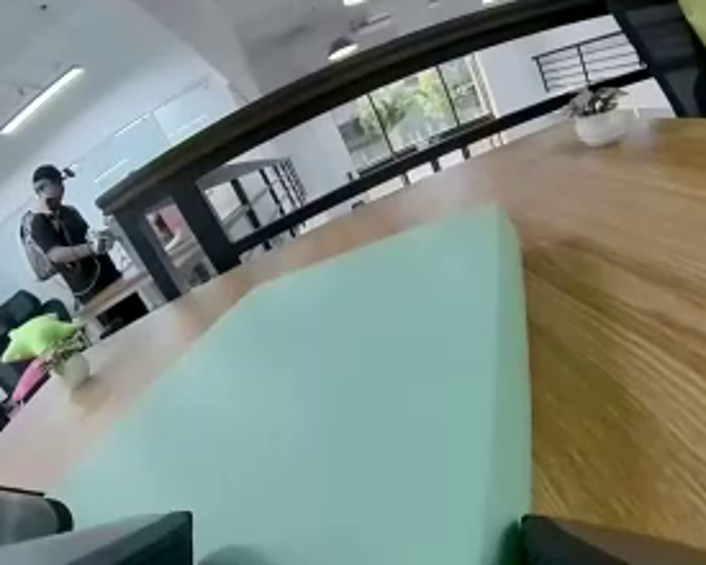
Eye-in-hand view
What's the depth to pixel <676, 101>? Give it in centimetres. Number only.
62.8

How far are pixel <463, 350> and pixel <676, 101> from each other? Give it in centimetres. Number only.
90.5

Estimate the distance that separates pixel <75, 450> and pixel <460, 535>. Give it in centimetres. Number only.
38.7

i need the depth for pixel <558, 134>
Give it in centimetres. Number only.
59.6

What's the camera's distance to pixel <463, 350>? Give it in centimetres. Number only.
11.5

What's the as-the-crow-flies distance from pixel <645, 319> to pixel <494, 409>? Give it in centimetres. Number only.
12.5

